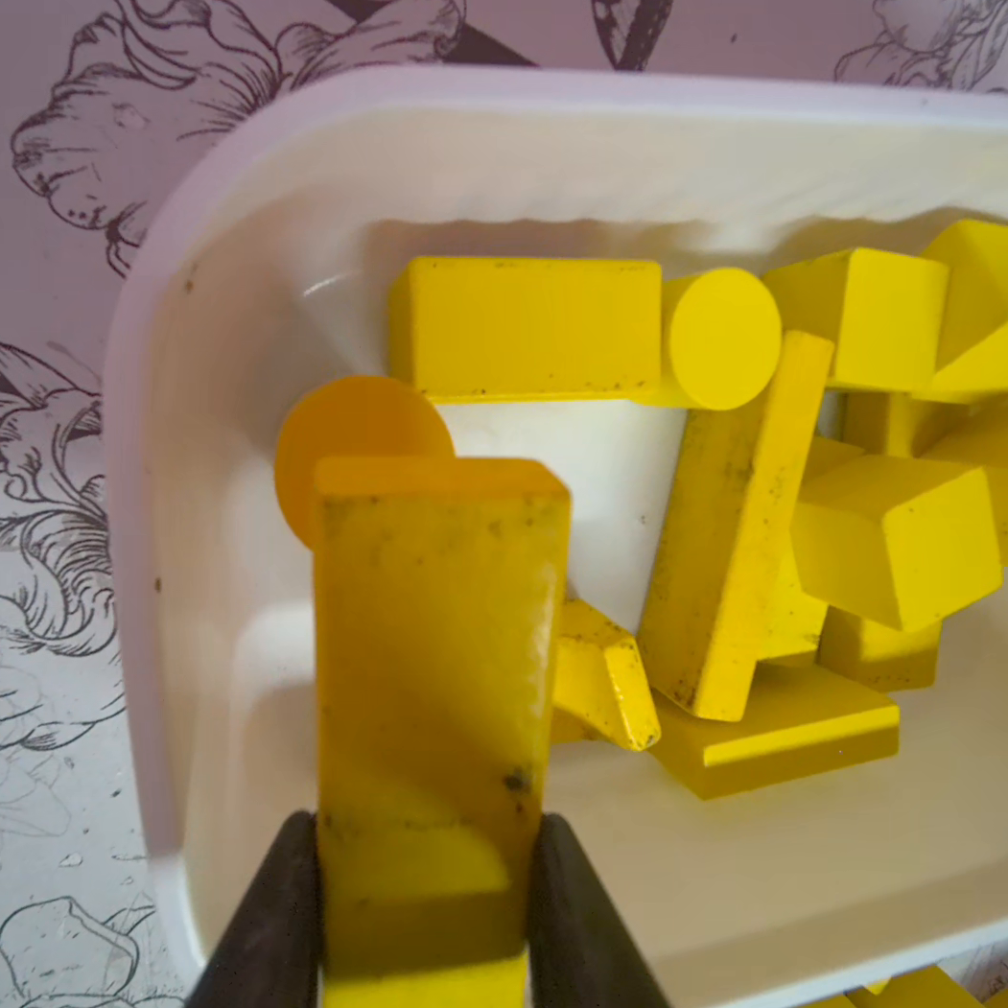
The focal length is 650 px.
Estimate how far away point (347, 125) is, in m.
0.094
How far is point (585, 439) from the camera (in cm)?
17.4
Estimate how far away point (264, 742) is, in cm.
15.8
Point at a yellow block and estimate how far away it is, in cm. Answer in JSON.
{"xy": [443, 539], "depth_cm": 7.2}
